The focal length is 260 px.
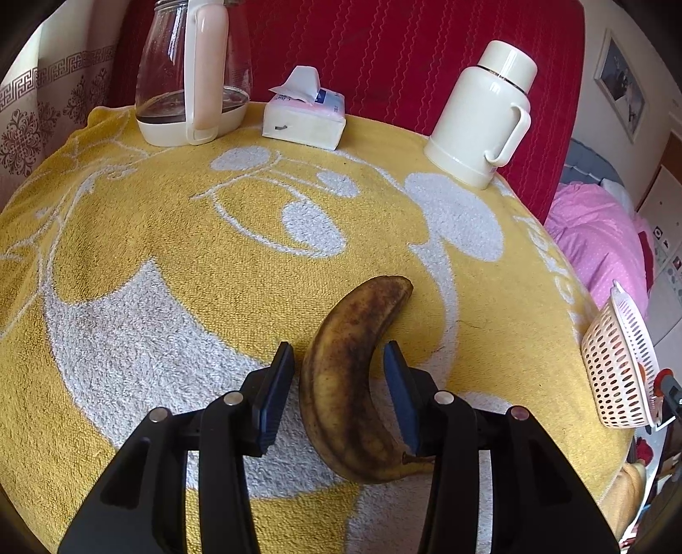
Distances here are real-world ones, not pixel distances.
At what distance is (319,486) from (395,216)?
0.671ft

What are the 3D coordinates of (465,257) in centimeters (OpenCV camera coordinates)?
(11.5, -2.2, 21.8)

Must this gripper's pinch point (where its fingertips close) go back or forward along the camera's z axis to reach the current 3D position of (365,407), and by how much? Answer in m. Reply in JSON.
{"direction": "back", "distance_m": 0.031}

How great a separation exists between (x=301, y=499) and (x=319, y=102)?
1.144 ft

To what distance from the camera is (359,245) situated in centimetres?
18.8

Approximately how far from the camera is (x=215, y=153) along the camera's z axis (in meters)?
0.220

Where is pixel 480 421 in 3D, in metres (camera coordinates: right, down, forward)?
(0.047, 0.046, 0.068)

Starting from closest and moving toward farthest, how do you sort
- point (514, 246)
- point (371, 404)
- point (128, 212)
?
1. point (371, 404)
2. point (128, 212)
3. point (514, 246)

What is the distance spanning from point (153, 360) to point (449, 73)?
36.05 inches

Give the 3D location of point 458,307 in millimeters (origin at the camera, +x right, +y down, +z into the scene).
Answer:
(88, 19, 178)

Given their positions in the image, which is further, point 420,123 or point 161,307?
point 420,123

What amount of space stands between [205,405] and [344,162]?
0.830 ft

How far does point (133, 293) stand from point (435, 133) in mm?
428

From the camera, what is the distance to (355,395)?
0.100 meters

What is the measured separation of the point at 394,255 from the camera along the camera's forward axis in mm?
192

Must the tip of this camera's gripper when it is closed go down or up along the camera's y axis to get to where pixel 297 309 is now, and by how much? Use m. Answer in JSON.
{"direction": "up", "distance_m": 0.019}

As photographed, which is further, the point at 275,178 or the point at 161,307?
the point at 275,178

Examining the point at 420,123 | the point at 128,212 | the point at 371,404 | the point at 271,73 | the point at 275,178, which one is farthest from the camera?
the point at 420,123

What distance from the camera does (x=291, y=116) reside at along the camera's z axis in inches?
9.72

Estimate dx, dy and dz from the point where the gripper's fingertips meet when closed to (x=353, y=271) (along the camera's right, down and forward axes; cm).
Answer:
(1.0, -4.1, 4.1)

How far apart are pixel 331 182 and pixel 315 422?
7.52 inches

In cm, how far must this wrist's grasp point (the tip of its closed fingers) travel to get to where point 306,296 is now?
3.8

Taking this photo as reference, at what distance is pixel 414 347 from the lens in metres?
0.148

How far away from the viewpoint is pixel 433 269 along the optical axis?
0.194 m

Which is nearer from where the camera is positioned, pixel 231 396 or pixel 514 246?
pixel 231 396

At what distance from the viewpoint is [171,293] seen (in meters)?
0.126

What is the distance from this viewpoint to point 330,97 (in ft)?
0.926
